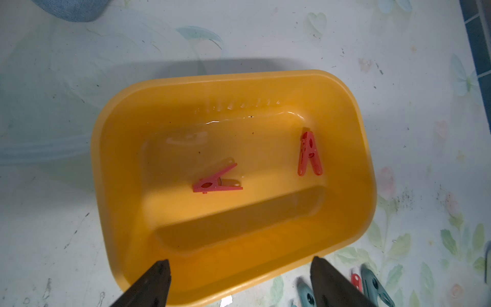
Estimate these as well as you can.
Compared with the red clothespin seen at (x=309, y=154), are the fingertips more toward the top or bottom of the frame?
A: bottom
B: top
A: bottom
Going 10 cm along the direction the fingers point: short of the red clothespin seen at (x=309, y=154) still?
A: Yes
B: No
A: Yes
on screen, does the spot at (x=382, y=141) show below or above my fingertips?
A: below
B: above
B: above
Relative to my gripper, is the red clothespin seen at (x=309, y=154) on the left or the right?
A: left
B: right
B: right
